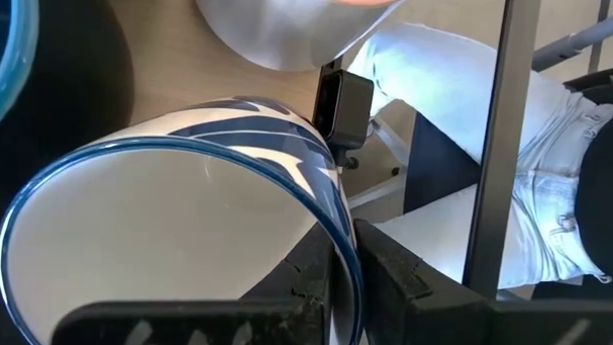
Tell me the distance from the camera to pixel column 581, row 11. (in mm)
1329

Estimate the distance from the camera to pixel column 375, row 243. (in mm)
84

Checking: how far is pixel column 366, row 303 from my camera right now (mm)?
81

Which of the two, pixel column 458, row 158 or pixel column 356, row 239, is further from the camera?
pixel column 458, row 158

